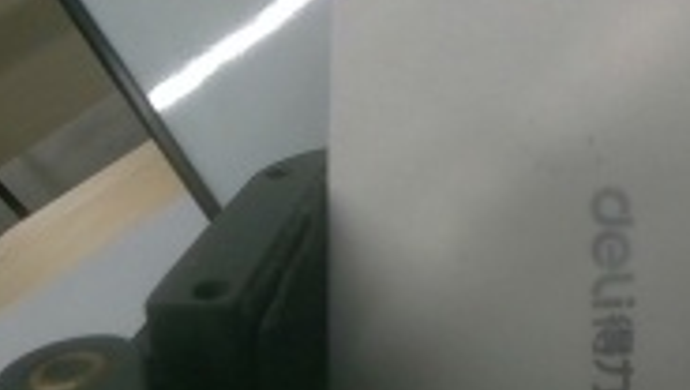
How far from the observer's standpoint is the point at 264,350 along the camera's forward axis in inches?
2.96

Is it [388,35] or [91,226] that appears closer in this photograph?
[388,35]

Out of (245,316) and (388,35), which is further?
(388,35)

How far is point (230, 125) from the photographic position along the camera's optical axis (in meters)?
0.161

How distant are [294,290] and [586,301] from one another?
3.2 cm

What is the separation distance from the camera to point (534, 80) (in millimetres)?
89

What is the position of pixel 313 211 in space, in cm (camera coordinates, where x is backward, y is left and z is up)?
(-9.0, 0.3, -0.2)

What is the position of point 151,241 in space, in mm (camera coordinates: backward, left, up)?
(-376, 80, -20)

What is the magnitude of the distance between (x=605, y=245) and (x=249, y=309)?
0.039 metres

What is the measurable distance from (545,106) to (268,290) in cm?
3.6

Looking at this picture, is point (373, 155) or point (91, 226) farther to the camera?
point (91, 226)

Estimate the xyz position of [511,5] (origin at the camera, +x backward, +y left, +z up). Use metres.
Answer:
(-0.090, -0.019, 0.022)

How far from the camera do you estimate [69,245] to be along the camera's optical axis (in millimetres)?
449

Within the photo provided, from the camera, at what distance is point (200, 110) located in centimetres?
16.1

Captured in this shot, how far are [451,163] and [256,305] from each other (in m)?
0.028

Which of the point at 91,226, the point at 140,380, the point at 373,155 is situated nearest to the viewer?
the point at 140,380

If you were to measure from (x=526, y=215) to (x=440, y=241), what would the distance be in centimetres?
1.0

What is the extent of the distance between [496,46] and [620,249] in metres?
0.027

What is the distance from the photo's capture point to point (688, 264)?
86mm

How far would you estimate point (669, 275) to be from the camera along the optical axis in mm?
86

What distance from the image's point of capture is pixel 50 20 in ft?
4.434

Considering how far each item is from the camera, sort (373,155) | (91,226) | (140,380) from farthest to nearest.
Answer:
(91,226) → (373,155) → (140,380)

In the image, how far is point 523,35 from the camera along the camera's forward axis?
0.090 meters
